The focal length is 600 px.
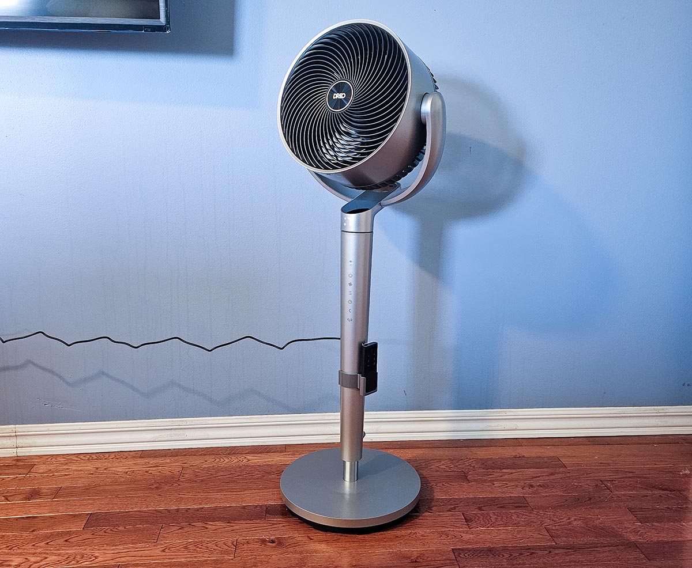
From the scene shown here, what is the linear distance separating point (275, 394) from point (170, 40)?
98cm

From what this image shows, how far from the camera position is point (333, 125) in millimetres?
1198

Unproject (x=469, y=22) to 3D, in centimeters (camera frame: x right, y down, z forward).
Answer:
(32, -68, 157)

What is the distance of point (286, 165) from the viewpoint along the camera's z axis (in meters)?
1.59

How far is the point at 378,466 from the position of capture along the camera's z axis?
59.5 inches

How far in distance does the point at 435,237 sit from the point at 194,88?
747 millimetres

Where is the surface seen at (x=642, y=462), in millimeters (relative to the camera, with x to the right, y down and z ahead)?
(808, 489, 1640)

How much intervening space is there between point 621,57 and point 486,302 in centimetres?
75

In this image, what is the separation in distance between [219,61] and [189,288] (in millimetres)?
597

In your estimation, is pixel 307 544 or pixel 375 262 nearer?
pixel 307 544

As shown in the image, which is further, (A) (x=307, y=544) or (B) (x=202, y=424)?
(B) (x=202, y=424)

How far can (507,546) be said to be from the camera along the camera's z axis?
126 centimetres

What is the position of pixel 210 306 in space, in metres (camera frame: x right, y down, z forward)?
(-0.37, 0.06, 1.65)

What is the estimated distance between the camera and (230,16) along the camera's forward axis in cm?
151

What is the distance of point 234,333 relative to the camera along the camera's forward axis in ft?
5.47

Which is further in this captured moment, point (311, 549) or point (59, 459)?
point (59, 459)

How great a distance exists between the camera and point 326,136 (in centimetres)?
121

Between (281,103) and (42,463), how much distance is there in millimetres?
1148

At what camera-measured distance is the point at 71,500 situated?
142cm

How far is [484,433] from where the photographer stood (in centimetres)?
177

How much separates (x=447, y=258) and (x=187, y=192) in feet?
2.39
